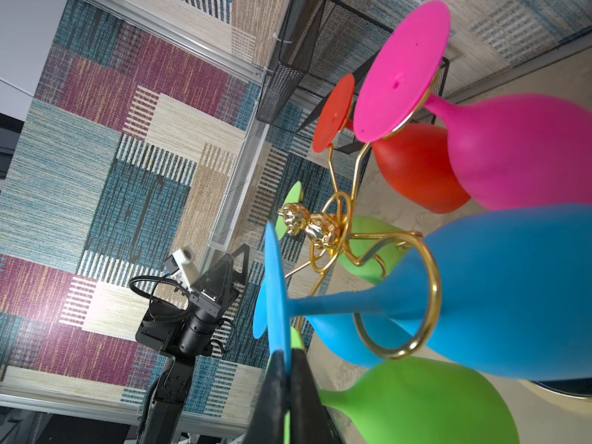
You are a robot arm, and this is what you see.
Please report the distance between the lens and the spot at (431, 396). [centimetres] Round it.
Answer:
18 cm
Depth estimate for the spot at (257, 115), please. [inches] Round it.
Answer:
27 in
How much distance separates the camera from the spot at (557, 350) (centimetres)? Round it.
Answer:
11 cm
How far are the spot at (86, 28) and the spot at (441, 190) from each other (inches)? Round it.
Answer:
37 in
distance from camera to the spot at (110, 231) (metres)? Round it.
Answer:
0.71 m
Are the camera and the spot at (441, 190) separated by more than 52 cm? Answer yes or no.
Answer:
no
